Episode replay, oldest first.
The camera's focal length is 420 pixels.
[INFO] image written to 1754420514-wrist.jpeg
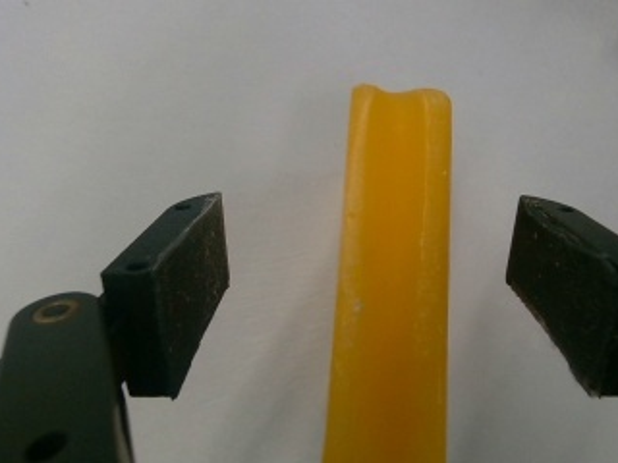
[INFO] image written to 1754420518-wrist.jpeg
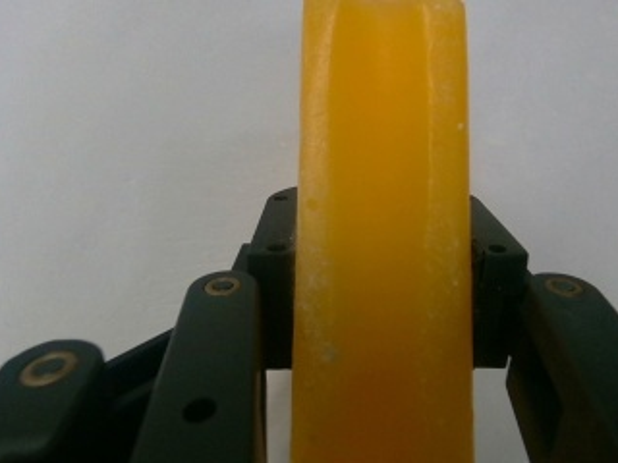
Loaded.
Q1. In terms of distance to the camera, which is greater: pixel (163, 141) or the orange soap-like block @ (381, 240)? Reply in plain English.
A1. Of pixel (163, 141) and the orange soap-like block @ (381, 240), the camera is farther from pixel (163, 141).

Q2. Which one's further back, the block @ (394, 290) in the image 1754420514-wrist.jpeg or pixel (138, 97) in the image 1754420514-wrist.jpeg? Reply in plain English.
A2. Between the block @ (394, 290) in the image 1754420514-wrist.jpeg and pixel (138, 97) in the image 1754420514-wrist.jpeg, the greater distance from the camera belongs to pixel (138, 97) in the image 1754420514-wrist.jpeg.

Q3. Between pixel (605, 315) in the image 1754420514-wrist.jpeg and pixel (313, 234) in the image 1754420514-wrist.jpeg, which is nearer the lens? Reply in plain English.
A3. Of pixel (313, 234) in the image 1754420514-wrist.jpeg and pixel (605, 315) in the image 1754420514-wrist.jpeg, the lower depth value goes to pixel (605, 315) in the image 1754420514-wrist.jpeg.

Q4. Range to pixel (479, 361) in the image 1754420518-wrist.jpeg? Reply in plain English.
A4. The estimated depth of pixel (479, 361) in the image 1754420518-wrist.jpeg from the camera is 8.3 cm.

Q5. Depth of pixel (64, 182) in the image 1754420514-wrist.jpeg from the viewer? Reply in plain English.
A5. Relative to the camera, pixel (64, 182) in the image 1754420514-wrist.jpeg sits at a depth of 19.4 cm.

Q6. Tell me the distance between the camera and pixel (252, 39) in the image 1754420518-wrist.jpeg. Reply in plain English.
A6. From the look of it, pixel (252, 39) in the image 1754420518-wrist.jpeg is 14.6 cm from the camera.

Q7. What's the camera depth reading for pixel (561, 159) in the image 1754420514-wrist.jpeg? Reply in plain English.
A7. Looking through the camera, pixel (561, 159) in the image 1754420514-wrist.jpeg is about 17.9 cm away.

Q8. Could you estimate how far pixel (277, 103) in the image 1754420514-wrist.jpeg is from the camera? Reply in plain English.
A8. Pixel (277, 103) in the image 1754420514-wrist.jpeg is at a depth of 19.4 cm.

